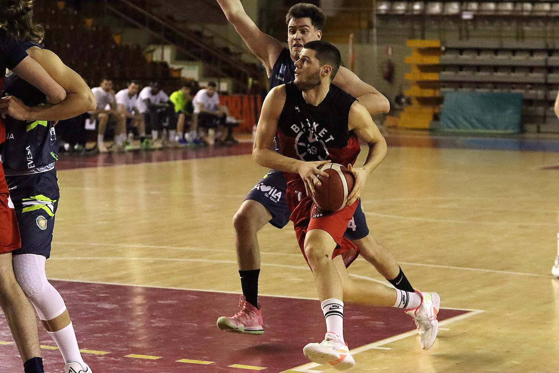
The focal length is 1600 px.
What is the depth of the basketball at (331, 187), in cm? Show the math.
Edges: (340, 164), (327, 210)
Real span ≈ 22.7 cm
Span in pixels = √((340 − 327)² + (210 − 164)²) = 48 px
Depth = focal length × real span ÷ span in pixels = 1600 × 22.7 ÷ 48 = 756.7 cm
